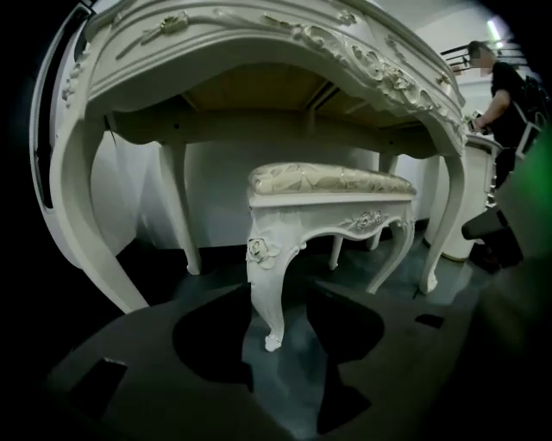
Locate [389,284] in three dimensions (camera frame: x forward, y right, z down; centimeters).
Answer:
(43.7, 49.7, 29.1)

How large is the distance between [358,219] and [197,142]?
1.686 feet

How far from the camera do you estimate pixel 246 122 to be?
0.375 m

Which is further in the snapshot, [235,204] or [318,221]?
[235,204]

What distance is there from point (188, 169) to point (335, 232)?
0.528 meters

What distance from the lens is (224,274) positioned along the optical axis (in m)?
0.555

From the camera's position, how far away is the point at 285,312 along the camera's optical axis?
41.5 cm

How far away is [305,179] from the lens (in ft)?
0.443

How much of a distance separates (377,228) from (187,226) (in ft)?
1.891

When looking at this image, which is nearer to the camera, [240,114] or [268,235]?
[268,235]

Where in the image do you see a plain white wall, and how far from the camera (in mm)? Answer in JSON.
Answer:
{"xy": [216, 181], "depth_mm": 464}

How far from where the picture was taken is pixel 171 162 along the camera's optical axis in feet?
1.135

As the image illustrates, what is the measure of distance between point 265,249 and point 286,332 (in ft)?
1.322

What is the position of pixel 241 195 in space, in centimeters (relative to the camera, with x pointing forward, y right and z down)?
(51.0, -14.7, -9.8)

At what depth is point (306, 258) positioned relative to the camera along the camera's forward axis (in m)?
0.649

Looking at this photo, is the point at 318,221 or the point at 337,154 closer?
the point at 318,221

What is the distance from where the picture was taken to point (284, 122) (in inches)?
15.64

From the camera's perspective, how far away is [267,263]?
0.148 meters

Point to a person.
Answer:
(508, 103)
